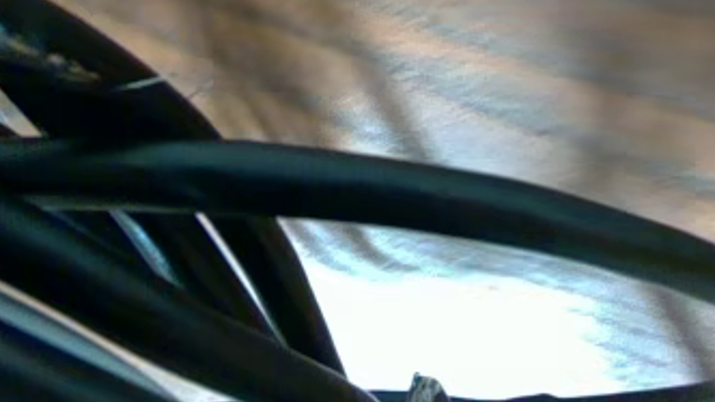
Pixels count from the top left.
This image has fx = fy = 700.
Q1. I'd like the distance from the camera to pixel column 511, row 18. Use cm.
A1. around 15.5 centimeters

Q2. Estimate the camera's range to pixel column 470, row 140. Use cm.
A2. around 16.5 centimeters

Q3. Tell me how far into the scene pixel column 52, row 289 sits, measured from the camera. Use cm.
A3. around 7.0 centimeters

Q4. Depth reading at pixel column 334, row 278? Use cm.
A4. around 18.8 centimeters

Q5. Checking: how far is pixel column 242, row 93 from my camera right now? Use cm.
A5. around 18.4 centimeters

Q6. depth of pixel column 604, row 67
Use cm.
A6. around 15.1 centimeters

